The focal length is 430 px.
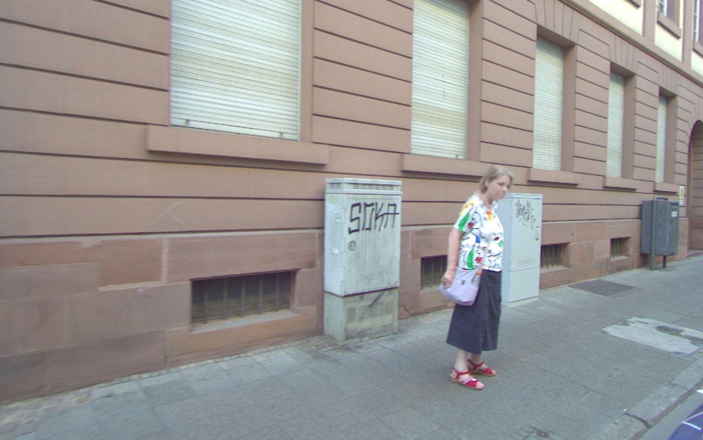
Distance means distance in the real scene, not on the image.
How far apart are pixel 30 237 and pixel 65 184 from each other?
0.39 m

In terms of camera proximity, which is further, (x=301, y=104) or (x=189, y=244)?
(x=301, y=104)

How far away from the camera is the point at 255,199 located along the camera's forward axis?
12.6ft

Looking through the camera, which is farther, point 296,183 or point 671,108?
point 671,108

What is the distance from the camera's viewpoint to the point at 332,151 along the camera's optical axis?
4.33m

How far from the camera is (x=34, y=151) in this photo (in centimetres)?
288

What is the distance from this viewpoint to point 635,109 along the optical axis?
9.11 meters

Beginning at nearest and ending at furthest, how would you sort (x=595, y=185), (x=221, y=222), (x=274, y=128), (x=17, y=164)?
(x=17, y=164) < (x=221, y=222) < (x=274, y=128) < (x=595, y=185)

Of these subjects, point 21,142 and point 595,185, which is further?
point 595,185

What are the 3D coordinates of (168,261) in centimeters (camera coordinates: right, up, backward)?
(-143, -31, -338)

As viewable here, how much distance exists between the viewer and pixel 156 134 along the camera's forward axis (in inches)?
129

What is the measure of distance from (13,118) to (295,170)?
2134 mm

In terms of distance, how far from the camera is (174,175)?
3.42m

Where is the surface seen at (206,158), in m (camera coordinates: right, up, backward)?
(-1.21, 0.49, -3.57)

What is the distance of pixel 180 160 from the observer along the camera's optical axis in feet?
11.3

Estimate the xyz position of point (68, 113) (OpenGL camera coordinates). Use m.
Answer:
(-1.98, 0.72, -2.99)

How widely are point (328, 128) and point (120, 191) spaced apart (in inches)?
77.3

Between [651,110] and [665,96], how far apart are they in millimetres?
1655

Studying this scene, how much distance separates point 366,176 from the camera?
4.63 meters

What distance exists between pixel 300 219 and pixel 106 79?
192cm

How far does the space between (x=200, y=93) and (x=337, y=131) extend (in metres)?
1.34

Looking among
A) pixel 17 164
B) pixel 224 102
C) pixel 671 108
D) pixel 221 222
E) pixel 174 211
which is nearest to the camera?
pixel 17 164

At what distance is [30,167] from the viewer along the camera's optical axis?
2.86m
